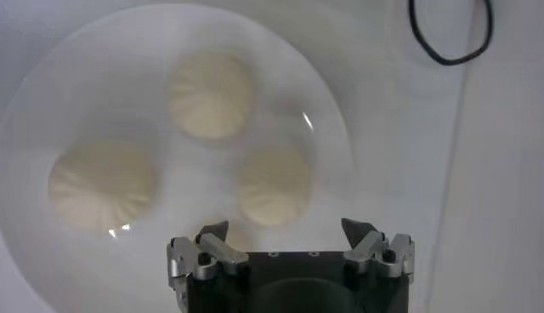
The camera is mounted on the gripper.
From the camera's point of view, which is nearer: the spot at (511,168) or the spot at (160,279)? -> the spot at (160,279)
Camera-to-spot at (326,89) range? -> around 28.8 cm
Measure the straight-line distance from the spot at (326,89) to the spot at (374,65). -> around 8.5 cm
